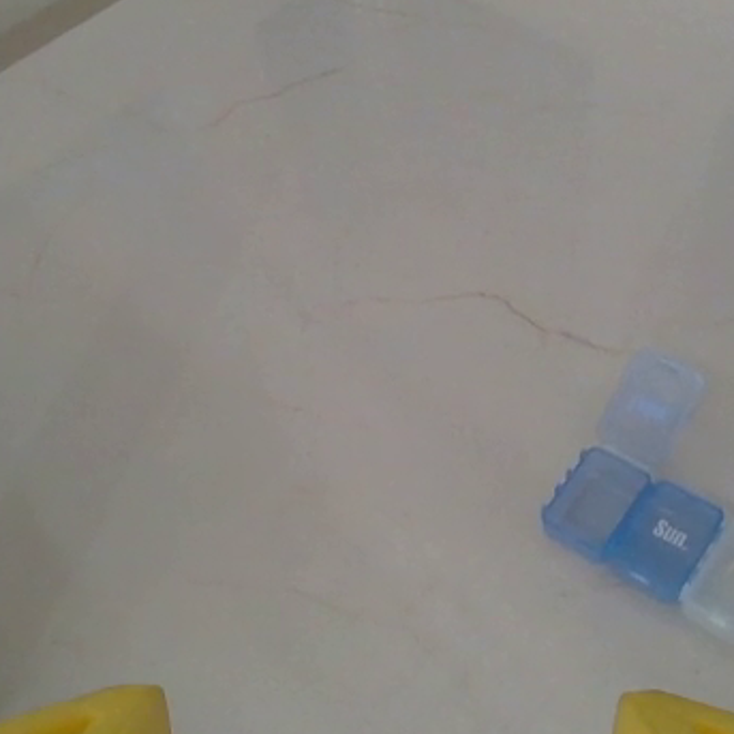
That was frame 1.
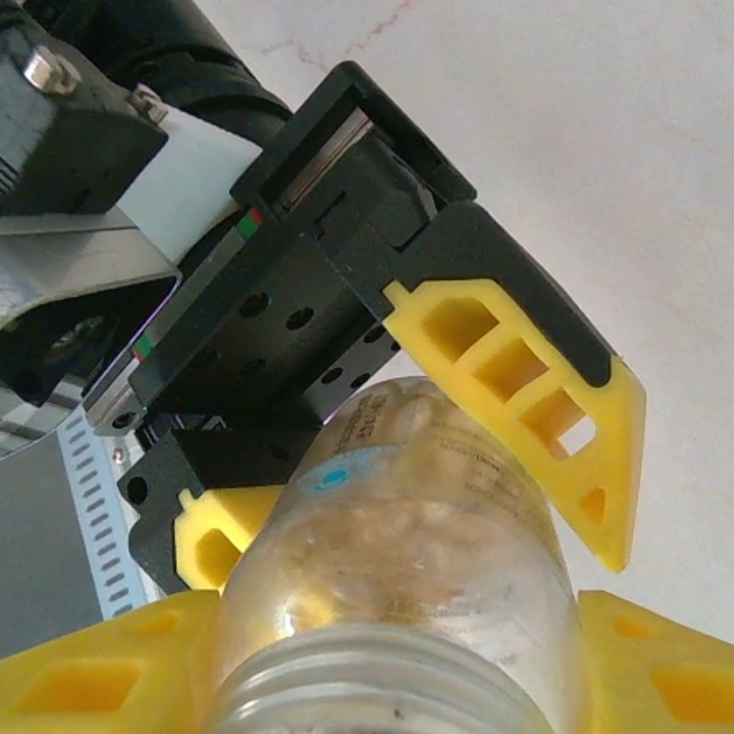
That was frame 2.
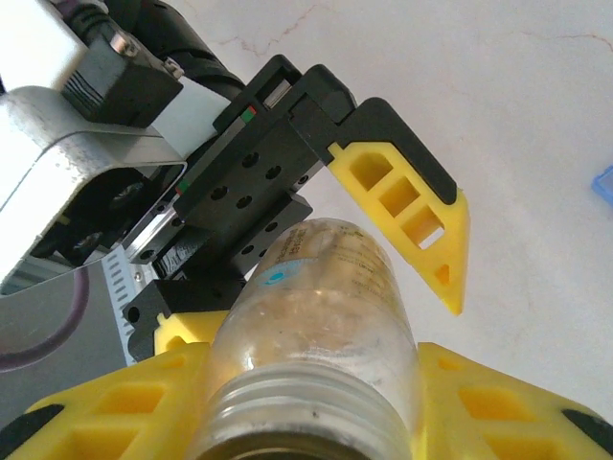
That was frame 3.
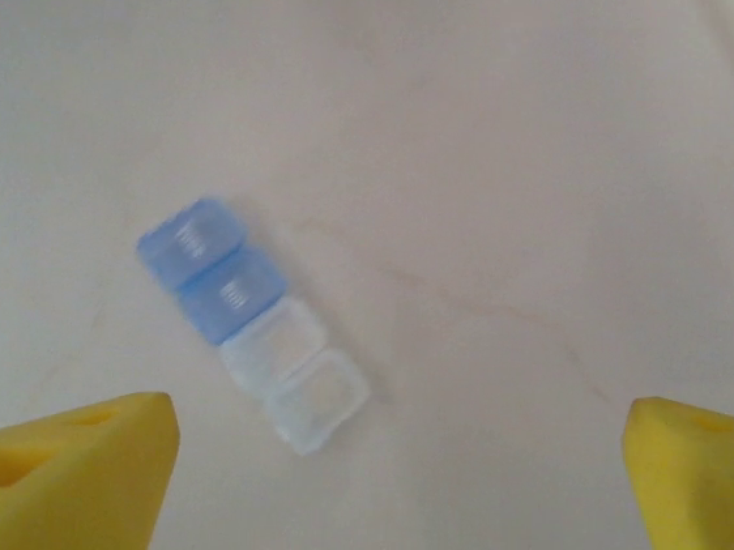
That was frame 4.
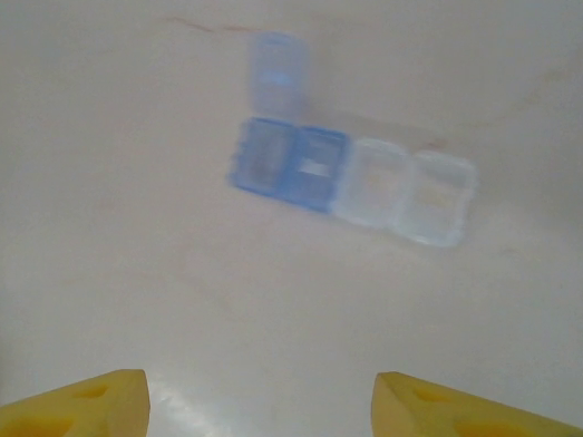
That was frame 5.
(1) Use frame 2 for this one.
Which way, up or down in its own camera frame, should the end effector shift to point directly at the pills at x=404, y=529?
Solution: up
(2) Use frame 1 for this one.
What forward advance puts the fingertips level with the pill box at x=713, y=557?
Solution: ~6.8 in
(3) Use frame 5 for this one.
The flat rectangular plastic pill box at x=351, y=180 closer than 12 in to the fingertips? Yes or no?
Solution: yes
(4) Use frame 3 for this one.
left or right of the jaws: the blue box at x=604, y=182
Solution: right
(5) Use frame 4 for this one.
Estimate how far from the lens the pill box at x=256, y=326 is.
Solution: ~9.4 in
